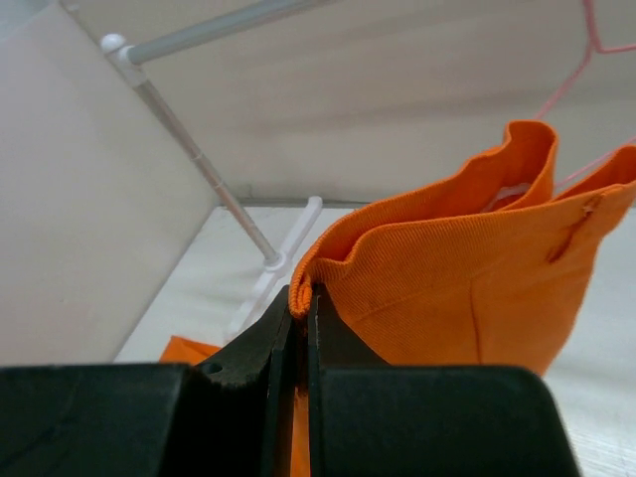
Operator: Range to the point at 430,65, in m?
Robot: 0.572 metres
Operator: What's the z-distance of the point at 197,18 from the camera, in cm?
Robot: 67.5 centimetres
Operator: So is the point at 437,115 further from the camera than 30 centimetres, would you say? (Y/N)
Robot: Y
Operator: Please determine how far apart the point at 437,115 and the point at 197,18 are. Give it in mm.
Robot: 445 millimetres
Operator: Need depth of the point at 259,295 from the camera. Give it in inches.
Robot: 31.2 inches
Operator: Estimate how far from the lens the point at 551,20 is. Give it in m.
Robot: 0.469 metres
